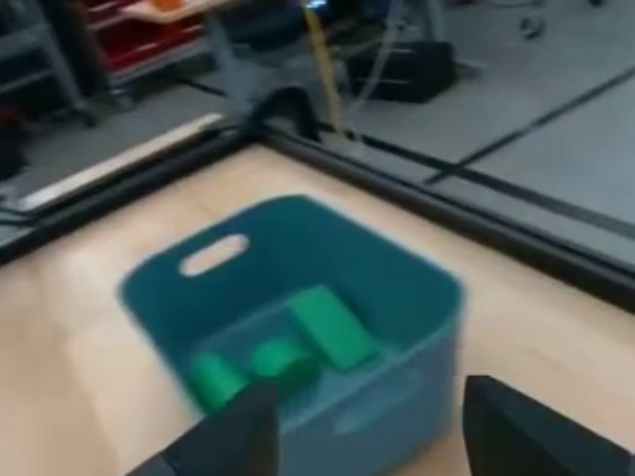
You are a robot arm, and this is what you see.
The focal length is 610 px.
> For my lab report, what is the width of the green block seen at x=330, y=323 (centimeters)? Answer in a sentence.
Side to side, the width of the green block seen at x=330, y=323 is about 3.1 centimeters.
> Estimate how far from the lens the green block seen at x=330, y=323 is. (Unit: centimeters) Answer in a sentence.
The camera is separated from the green block seen at x=330, y=323 by 39.6 centimeters.
